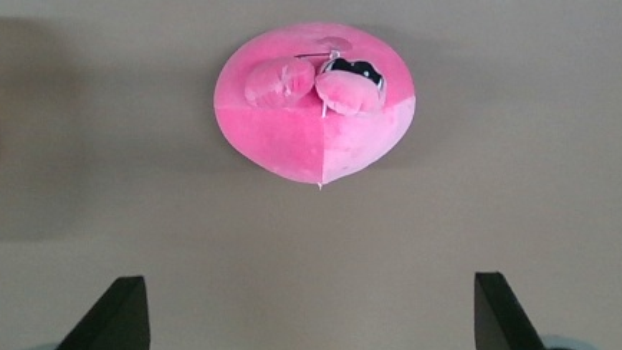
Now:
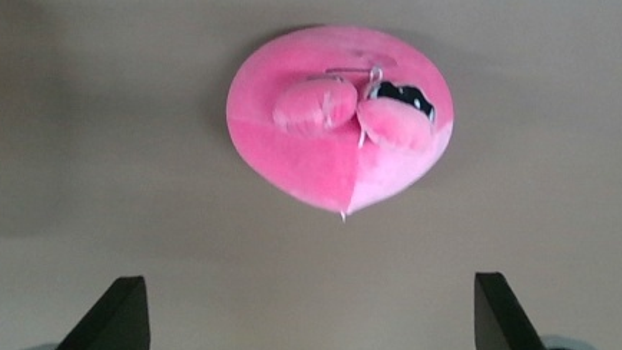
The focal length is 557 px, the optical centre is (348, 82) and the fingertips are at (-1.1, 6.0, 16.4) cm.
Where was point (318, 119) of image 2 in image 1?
[279, 89]
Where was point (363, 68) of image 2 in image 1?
[324, 52]
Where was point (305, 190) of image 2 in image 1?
[284, 164]
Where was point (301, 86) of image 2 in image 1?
[265, 65]
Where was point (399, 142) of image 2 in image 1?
[350, 105]
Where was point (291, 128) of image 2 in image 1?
[259, 101]
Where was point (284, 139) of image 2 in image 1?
[259, 118]
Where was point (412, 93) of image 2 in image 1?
[362, 66]
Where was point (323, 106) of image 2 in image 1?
[282, 78]
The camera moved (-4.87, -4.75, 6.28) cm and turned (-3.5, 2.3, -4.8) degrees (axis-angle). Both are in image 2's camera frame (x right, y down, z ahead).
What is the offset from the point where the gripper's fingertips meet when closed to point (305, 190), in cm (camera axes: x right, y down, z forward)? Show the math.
Same point in image 1: (284, 164)
Lens distortion: small
With the camera's turn undone = (284, 164) rotated by (3.5, -2.3, 4.8) degrees = (257, 123)
Shift in y = 123 - 190 = -67 px
Pixels from centre = 123 - 82 = 41 px
Depth = (focal length * move down - pixels from centre * move ahead) / shift = (557 * (-4.75) - 41 * 6.28) / (-67) = (-2645.75 - 257.48) / (-67) = -2903.23 / (-67) = 43.3 cm
Right of the camera = (x - centre x) * depth / focal length = (305 - 348) * 43.3 / 557 = -3.3 cm
Down from the camera = (y - centre y) * depth / focal length = (190 - 82) * 43.3 / 557 = 8.4 cm
Offset = (right, down, depth) - fingertips = (-3.3, 8.4, 43.3) - (-1.1, 6.0, 16.4) = (-2.2, 2.4, 26.9) cm
Between the fingers? no
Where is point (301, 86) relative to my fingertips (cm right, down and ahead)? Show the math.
Same point in image 1: (265, 65)
Lens distortion: small
With the camera's turn undone = (265, 65) rotated by (3.5, -2.3, 4.8) degrees = (245, 23)
Shift in y = 23 - 86 = -63 px
Pixels from centre = 23 - 82 = -59 px
Depth = (focal length * move down - pixels from centre * move ahead) / shift = (557 * (-4.75) - (-59) * 6.28) / (-63) = (-2645.75 - (-370.52)) / (-63) = -2275.23 / (-63) = 36.1 cm
Right of the camera = (x - centre x) * depth / focal length = (301 - 348) * 36.1 / 557 = -3.0 cm
Down from the camera = (y - centre y) * depth / focal length = (86 - 82) * 36.1 / 557 = 0.3 cm
Offset = (right, down, depth) - fingertips = (-3.0, 0.3, 36.1) - (-1.1, 6.0, 16.4) = (-1.9, -5.7, 19.7) cm
Between the fingers? no
